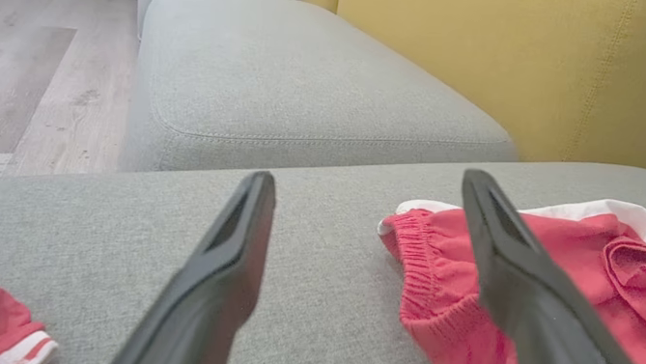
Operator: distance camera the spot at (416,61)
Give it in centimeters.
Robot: 110 cm.
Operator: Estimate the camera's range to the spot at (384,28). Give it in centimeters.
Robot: 125 cm.
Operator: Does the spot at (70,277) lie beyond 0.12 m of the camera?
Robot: Yes.
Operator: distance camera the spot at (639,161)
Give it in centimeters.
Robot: 75 cm.
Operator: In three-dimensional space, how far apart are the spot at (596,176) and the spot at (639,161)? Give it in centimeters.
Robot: 31 cm.
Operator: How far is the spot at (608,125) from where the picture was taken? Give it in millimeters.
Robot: 699 mm.
